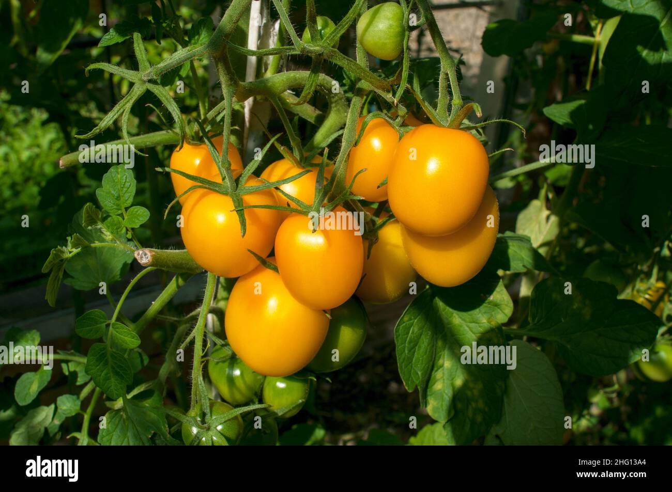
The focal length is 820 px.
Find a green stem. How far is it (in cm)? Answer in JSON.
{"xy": [199, 337], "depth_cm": 42.6}
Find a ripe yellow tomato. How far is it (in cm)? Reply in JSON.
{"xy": [271, 326], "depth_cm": 41.0}
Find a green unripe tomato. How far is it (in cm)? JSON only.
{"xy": [342, 337], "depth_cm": 45.0}
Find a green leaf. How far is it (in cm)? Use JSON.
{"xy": [443, 353], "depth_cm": 48.1}
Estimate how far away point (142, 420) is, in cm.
43.4
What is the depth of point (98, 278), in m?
0.478
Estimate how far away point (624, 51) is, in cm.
47.5
